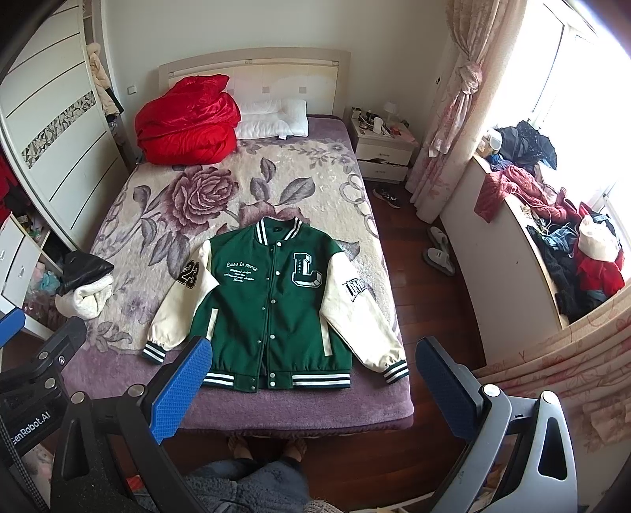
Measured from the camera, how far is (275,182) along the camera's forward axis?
5.820ft

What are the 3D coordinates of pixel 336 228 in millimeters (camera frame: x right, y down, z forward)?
(142, -283, 1584)

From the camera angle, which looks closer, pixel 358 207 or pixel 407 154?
pixel 358 207

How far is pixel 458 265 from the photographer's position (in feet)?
7.411

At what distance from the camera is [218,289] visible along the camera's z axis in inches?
50.10

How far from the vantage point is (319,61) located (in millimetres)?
1782

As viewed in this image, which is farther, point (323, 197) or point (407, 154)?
point (407, 154)

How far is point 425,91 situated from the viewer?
2.060 m

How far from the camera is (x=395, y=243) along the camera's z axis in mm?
2395

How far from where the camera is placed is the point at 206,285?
48.90 inches

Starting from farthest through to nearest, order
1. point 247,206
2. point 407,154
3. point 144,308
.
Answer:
1. point 407,154
2. point 247,206
3. point 144,308

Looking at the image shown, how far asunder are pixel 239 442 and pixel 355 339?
1206 mm

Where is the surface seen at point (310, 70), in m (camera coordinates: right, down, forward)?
(-0.038, -2.039, 1.864)

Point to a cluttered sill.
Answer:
[552,245]

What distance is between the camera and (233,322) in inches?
47.15

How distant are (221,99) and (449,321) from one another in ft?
9.558

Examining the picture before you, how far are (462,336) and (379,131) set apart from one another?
7.344 ft

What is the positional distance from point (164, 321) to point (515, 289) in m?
2.404
